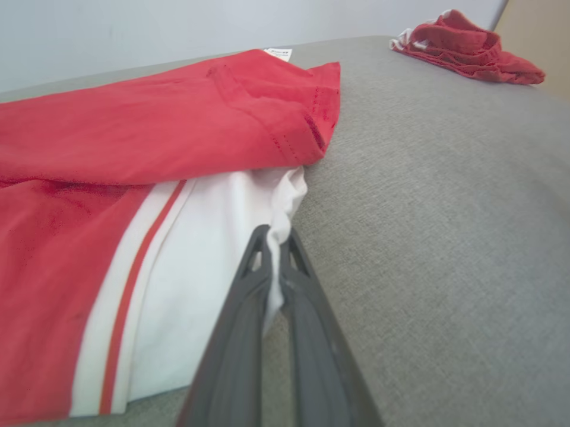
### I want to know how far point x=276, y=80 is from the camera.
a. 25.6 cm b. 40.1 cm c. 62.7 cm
a

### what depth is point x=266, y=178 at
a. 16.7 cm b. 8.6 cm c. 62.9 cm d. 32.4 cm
a

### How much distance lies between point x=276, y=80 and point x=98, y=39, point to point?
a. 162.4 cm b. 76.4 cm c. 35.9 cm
c

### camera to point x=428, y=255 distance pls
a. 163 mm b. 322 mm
a

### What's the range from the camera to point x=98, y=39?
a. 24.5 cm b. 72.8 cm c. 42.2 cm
c

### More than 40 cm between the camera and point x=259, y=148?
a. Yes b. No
b

